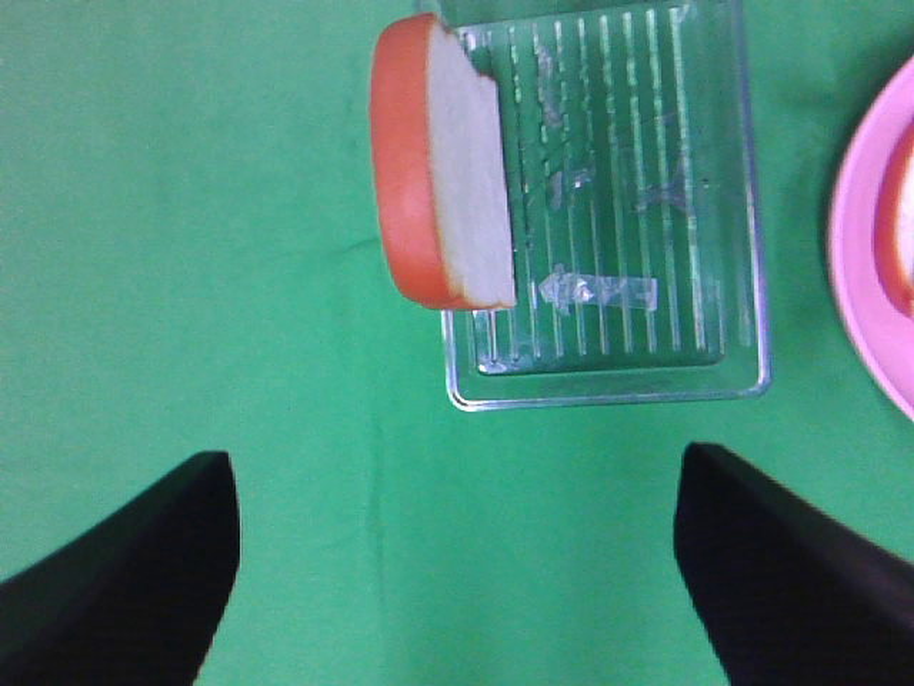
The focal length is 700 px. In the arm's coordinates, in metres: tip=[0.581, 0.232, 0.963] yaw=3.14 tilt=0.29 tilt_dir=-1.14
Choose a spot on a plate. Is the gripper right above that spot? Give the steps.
Plate: at (880, 332)
Going straight down, the gripper lands at: (502, 332)
Offset right in the picture ≈ 0.166 m
Offset up in the picture ≈ 0.008 m
Picture right, in the arm's axes = (cos(yaw), sin(yaw)) = (cos(3.14), sin(3.14)) = (-1.000, 0.002)
Picture up, in the arm's axes = (-sin(yaw), cos(yaw)) = (-0.002, -1.000)
Move = offset right × picture right + offset up × picture up = 0.166 × (-1.000, 0.002) + 0.008 × (-0.002, -1.000) = (-0.166, -0.008) m
New position = tip + move = (0.581, 0.232) + (-0.166, -0.008) = (0.415, 0.224) m
Distance to move = √((-0.166)² + (-0.008)²) = 0.166 m
Lined up (within 0.02 m)? 0.166 ≥ 0.02, so no
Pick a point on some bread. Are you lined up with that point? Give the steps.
Bread: at (436, 135)
Going straight down, the gripper lands at: (502, 332)
Offset right in the picture ≈ -0.018 m
Offset up in the picture ≈ 0.077 m
Picture right, in the arm's axes = (cos(yaw), sin(yaw)) = (cos(3.14), sin(3.14)) = (-1.000, 0.002)
Picture up, in the arm's axes = (-sin(yaw), cos(yaw)) = (-0.002, -1.000)
Move = offset right × picture right + offset up × picture up = -0.018 × (-1.000, 0.002) + 0.077 × (-0.002, -1.000) = (0.018, -0.077) m
New position = tip + move = (0.581, 0.232) + (0.018, -0.077) = (0.599, 0.155) m
Distance to move = √(0.018² + (-0.077)²) = 0.079 m
Lined up (within 0.02 m)? 0.079 ≥ 0.02, so no
